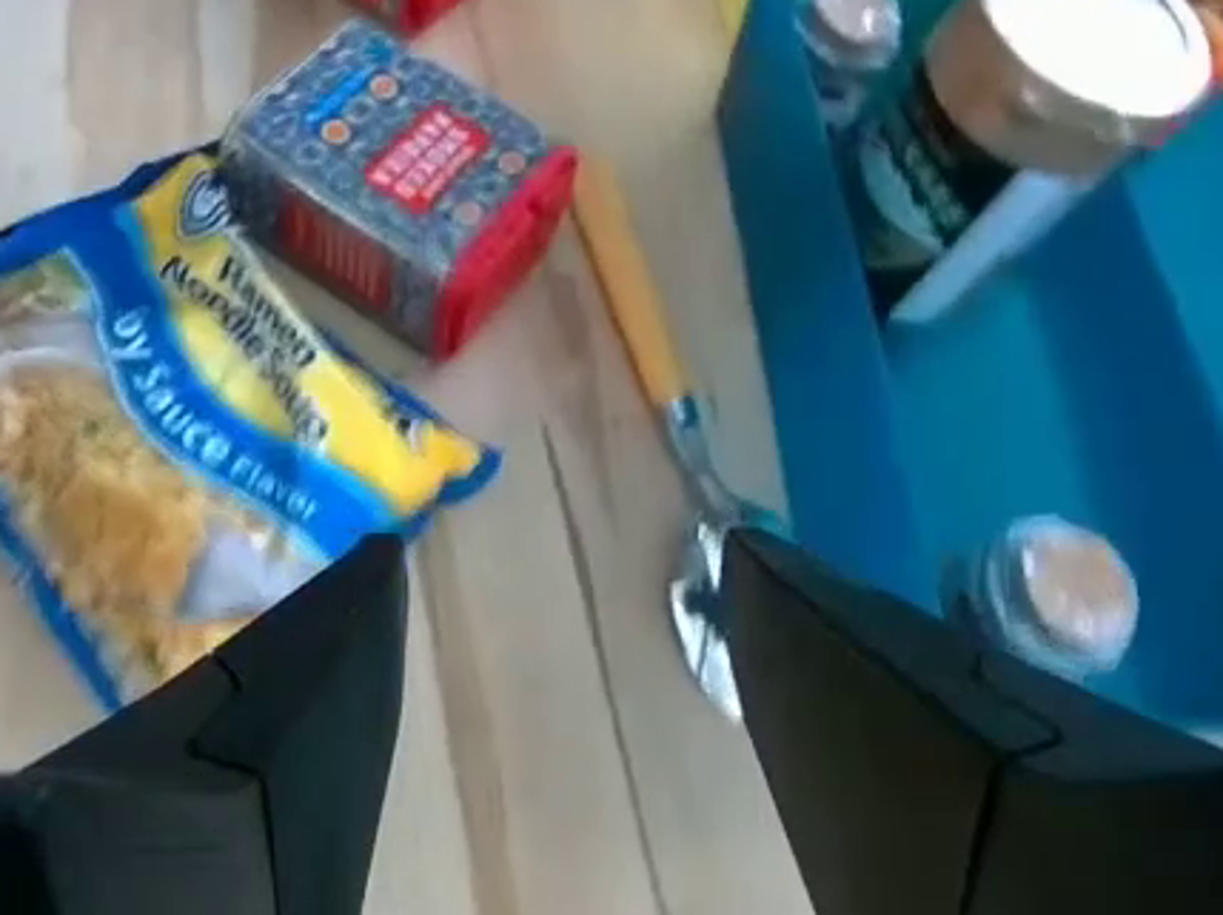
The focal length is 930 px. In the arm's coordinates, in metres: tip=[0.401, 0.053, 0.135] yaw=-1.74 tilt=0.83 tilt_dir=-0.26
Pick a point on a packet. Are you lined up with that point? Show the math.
Packet: pixel (146, 446)
Where the gripper would land if it went straight down: (485, 754)
Offset right in the picture ≈ -0.085 m
Offset up in the picture ≈ 0.065 m
Picture right, in the arm's axes = (cos(yaw), sin(yaw)) = (cos(-1.74), sin(-1.74)) = (-0.168, -0.986)
Picture up, in the arm's axes = (-sin(yaw), cos(yaw)) = (0.986, -0.168)
Move = offset right × picture right + offset up × picture up = -0.085 × (-0.168, -0.986) + 0.065 × (0.986, -0.168) = (0.078, 0.073) m
Target = tip + move = (0.401, 0.053) + (0.078, 0.073) = (0.479, 0.126) m
Distance to move = √(0.078² + 0.073²) = 0.107 m
Lined up (within 0.02 m)? 0.107 ≥ 0.02, so no
